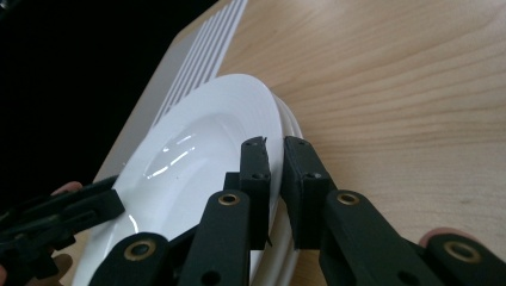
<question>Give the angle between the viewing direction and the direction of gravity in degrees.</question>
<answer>54°</answer>
